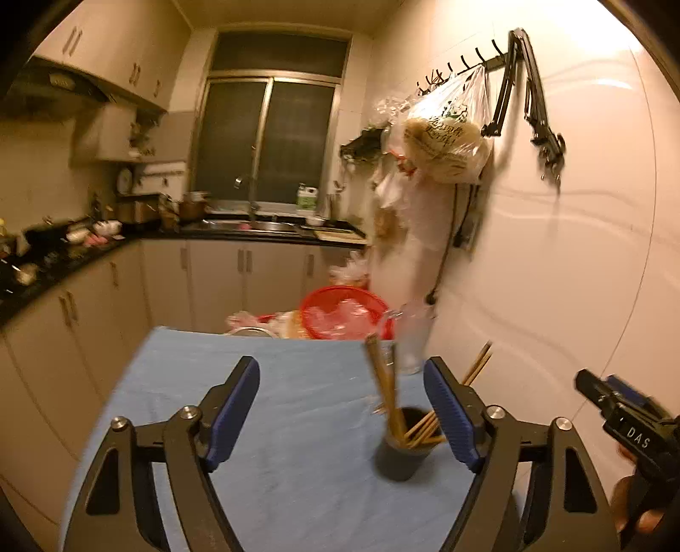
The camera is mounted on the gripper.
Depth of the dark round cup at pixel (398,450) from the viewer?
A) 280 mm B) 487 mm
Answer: A
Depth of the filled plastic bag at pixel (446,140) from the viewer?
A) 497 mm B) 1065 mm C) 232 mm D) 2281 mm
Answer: A
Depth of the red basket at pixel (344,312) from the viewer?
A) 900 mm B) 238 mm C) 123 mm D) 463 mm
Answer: A
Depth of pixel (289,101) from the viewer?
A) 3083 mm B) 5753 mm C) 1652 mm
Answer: C
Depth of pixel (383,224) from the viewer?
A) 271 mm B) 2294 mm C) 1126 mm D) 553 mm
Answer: C
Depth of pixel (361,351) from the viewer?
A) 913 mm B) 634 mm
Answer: B
